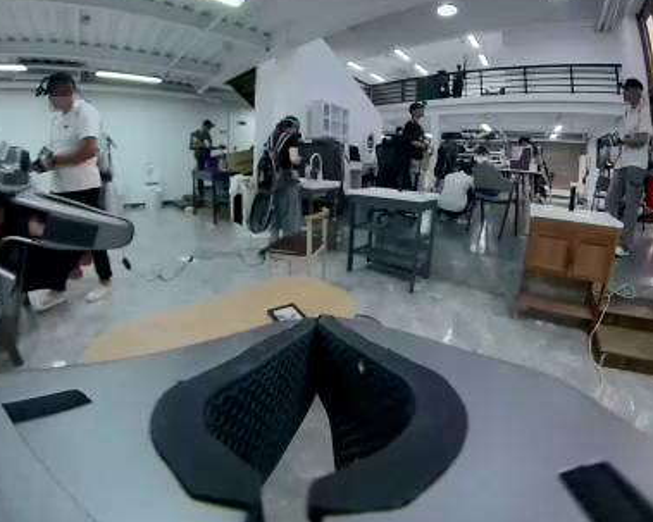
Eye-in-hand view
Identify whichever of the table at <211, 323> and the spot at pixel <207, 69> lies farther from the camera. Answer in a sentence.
Between the table at <211, 323> and the spot at pixel <207, 69>, the more distant from the lens is the spot at pixel <207, 69>.
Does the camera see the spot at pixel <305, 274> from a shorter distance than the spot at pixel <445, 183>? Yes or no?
Yes
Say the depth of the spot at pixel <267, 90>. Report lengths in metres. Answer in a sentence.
Looking through the camera, the spot at pixel <267, 90> is about 3.20 m away.
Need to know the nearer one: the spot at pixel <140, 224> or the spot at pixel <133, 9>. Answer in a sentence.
Checking the spot at pixel <140, 224> against the spot at pixel <133, 9>, the one with less depth is the spot at pixel <133, 9>.
